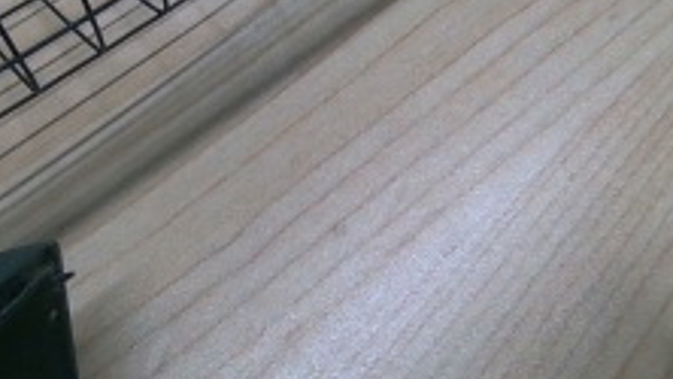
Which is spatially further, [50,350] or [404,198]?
[404,198]

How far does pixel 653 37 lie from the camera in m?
0.13

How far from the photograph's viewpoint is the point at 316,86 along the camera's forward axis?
12.2cm

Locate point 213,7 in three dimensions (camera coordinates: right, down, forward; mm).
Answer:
(-24, -35, 129)

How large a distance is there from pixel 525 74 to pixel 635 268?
41 millimetres

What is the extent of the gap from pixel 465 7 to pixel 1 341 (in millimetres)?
103

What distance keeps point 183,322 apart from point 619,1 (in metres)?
0.10

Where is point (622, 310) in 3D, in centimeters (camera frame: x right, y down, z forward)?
(4.4, 1.9, 10.1)

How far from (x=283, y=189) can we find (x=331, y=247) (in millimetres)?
13

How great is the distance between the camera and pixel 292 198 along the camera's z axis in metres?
0.11

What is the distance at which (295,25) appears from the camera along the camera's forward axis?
129mm

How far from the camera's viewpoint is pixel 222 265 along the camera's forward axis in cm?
10.3

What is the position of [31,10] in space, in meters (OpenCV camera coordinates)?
(-0.060, -0.035, 0.129)

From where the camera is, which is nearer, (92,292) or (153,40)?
(92,292)

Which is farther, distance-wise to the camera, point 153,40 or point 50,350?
point 153,40

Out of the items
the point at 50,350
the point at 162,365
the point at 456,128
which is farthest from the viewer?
the point at 456,128

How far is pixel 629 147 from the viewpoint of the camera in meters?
0.12

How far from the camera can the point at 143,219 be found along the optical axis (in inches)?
4.23

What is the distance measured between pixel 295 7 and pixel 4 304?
0.08 m

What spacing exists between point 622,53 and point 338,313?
2.96 inches

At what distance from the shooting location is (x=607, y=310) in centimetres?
10.1

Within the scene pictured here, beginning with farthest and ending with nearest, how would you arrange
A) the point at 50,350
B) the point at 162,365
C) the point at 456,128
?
the point at 456,128, the point at 162,365, the point at 50,350

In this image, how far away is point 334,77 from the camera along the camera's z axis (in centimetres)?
12.3
